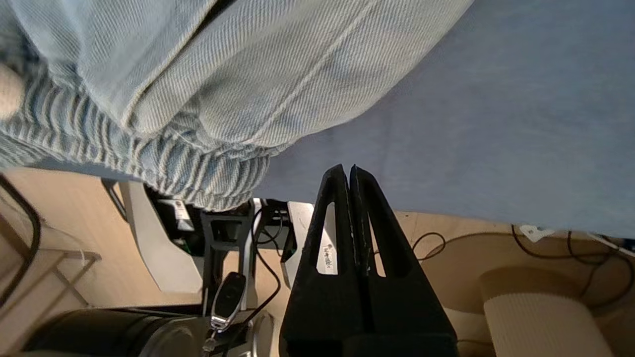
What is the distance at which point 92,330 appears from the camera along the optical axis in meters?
0.390

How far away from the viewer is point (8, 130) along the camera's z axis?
15.3cm

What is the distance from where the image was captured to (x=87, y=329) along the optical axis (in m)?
0.390

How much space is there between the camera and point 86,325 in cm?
39.7

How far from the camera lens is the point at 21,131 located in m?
0.153
